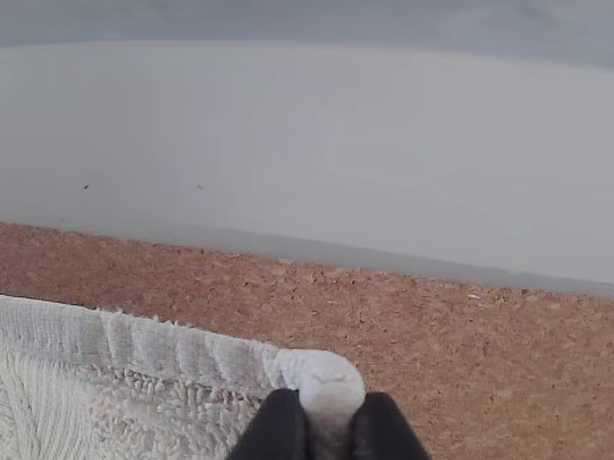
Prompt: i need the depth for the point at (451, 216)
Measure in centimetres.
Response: 16.3 cm

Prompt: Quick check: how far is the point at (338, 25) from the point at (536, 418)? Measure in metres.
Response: 0.106 m

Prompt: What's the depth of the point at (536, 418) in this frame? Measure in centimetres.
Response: 14.7 cm

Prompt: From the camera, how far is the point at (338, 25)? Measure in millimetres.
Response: 179 mm

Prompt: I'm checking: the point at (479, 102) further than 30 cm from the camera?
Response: No

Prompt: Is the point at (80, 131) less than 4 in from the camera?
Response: No

